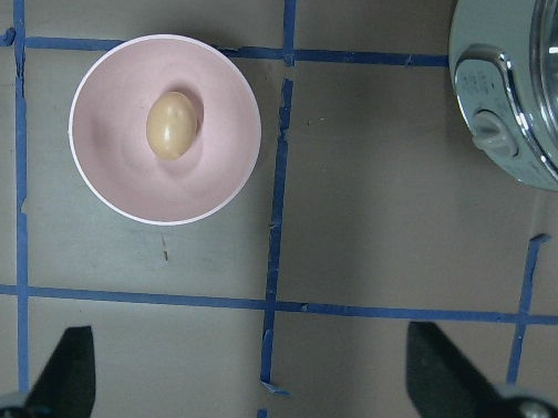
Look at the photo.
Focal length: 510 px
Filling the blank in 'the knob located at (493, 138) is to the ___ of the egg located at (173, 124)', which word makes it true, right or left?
Right
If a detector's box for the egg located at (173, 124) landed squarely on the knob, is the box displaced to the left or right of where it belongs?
Right
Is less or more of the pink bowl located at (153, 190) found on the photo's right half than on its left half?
Less
